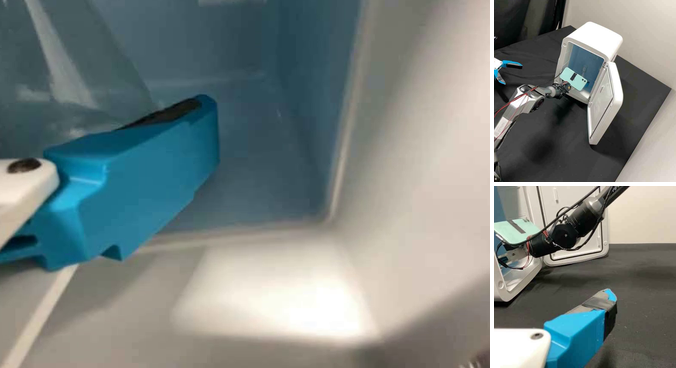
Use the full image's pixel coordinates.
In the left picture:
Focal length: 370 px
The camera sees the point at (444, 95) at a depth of 0.078 meters.
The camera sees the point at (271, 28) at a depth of 0.220 meters.
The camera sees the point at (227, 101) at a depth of 0.228 meters.
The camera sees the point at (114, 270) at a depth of 0.154 meters.
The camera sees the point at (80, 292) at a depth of 0.148 meters.
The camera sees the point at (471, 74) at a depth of 0.069 meters.
